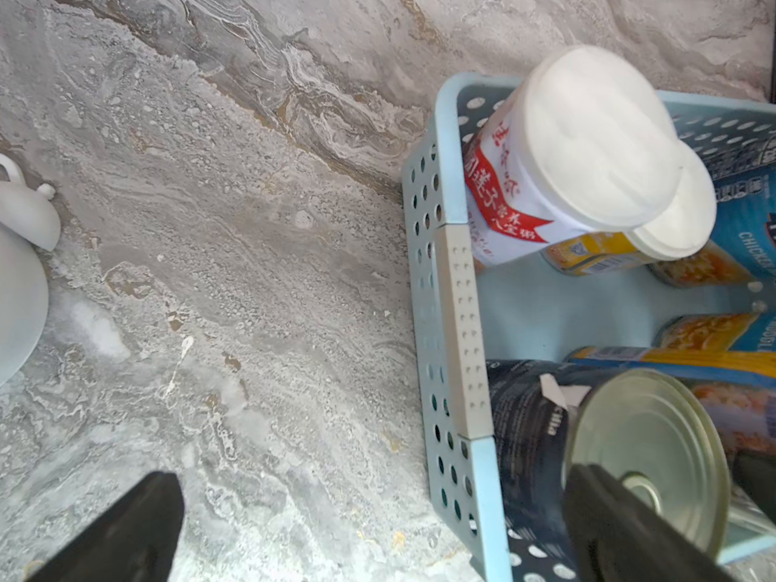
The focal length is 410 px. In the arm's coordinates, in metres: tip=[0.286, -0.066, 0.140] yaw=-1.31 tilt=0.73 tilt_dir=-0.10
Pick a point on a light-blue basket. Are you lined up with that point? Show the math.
Light-blue basket: at (531, 311)
Where the gripper would land if it went straight down: (303, 401)
Offset right in the image: about 0.143 m
Offset up in the image: about 0.045 m
Image right, in the arm's axes = (cos(yaw), sin(yaw)) = (cos(-1.31), sin(-1.31)) = (0.258, -0.966)
Image up, in the arm's axes = (-sin(yaw), cos(yaw)) = (0.966, 0.258)
Move = offset right * image right + offset up * image up = 0.143 * (0.258, -0.966) + 0.045 * (0.966, 0.258) = (0.080, -0.127) m
Goal = tip + move = (0.286, -0.066) + (0.080, -0.127) = (0.366, -0.193) m
Distance to move = sqrt(0.080^2 + (-0.127)^2) = 0.150 m
Lined up (within 0.02 m)? 0.150 >= 0.02, so no
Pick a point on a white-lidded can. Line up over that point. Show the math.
White-lidded can: at (575, 155)
Where the gripper would land if it went straight down: (303, 401)
Offset right in the image: about 0.073 m
Offset up in the image: about 0.086 m
Image right, in the arm's axes = (cos(yaw), sin(yaw)) = (cos(-1.31), sin(-1.31)) = (0.258, -0.966)
Image up, in the arm's axes = (-sin(yaw), cos(yaw)) = (0.966, 0.258)
Move = offset right * image right + offset up * image up = 0.073 * (0.258, -0.966) + 0.086 * (0.966, 0.258) = (0.102, -0.048) m
Goal = tip + move = (0.286, -0.066) + (0.102, -0.048) = (0.388, -0.114) m
Distance to move = sqrt(0.102^2 + (-0.048)^2) = 0.113 m
Already lined up (within 0.02 m)? 0.113 >= 0.02, so no
